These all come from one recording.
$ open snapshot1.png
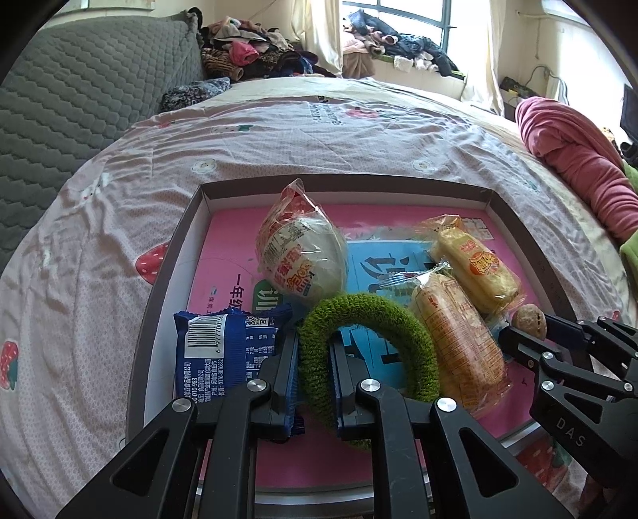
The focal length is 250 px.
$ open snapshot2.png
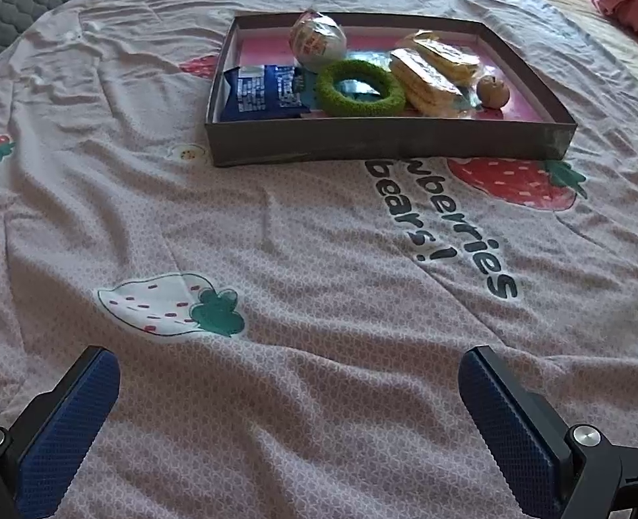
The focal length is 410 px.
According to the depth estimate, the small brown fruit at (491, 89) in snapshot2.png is 33.3 centimetres from the camera.
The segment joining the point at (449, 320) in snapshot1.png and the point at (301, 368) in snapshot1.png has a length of 8.4 centimetres.
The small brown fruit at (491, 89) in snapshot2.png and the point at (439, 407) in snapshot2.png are 29.5 centimetres apart.
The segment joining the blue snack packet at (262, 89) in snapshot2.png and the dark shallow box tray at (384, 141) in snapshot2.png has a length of 11.4 centimetres.
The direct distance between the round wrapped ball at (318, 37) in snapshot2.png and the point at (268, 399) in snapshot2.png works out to 31.9 centimetres.
